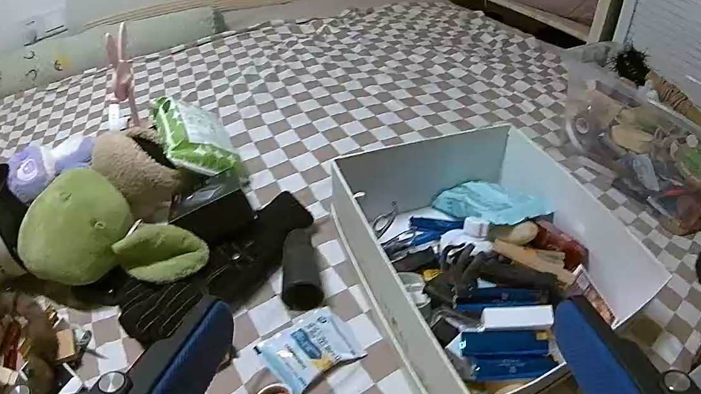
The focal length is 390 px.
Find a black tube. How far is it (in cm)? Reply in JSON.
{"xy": [299, 267], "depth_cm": 40.5}
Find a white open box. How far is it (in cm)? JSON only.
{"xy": [426, 166], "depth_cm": 50.0}
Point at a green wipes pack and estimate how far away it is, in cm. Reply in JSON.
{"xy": [193, 134], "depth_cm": 48.0}
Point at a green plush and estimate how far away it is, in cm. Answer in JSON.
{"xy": [87, 229], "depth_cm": 33.1}
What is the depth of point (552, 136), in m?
0.749
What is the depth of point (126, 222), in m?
0.380
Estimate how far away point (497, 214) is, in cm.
43.7
